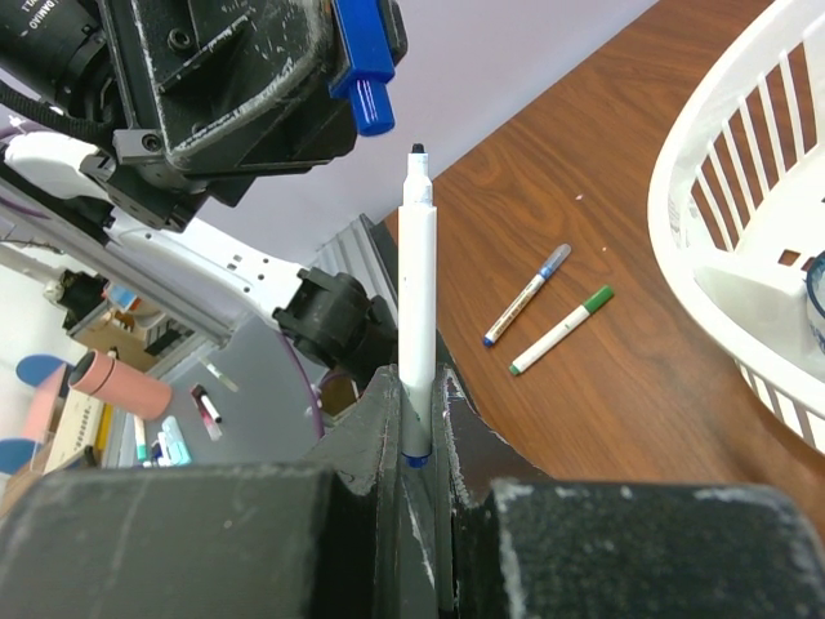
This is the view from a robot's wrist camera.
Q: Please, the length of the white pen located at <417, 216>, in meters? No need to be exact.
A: I make the white pen located at <417, 216> about 0.08 m.
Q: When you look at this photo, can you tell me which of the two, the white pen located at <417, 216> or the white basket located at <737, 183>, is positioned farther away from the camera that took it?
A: The white basket is deeper.
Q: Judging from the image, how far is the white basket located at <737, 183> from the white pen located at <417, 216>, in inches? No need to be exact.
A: Just about 16 in.
